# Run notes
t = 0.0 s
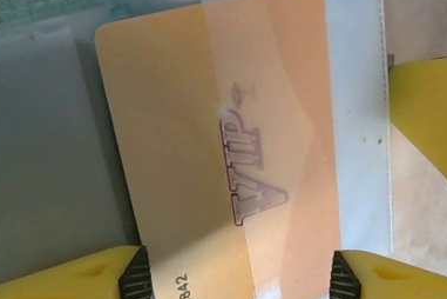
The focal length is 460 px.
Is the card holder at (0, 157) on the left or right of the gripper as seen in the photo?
Left.

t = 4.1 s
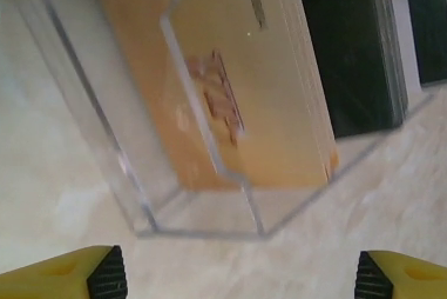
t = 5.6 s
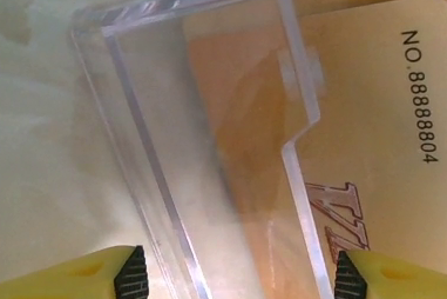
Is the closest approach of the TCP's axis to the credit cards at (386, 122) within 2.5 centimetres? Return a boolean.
False

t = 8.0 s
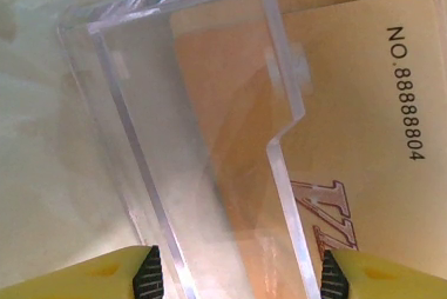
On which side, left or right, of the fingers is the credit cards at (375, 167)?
Right.

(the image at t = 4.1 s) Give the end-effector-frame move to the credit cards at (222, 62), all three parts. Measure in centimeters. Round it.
Left by 1 centimetre / up by 2 centimetres / forward by 6 centimetres.

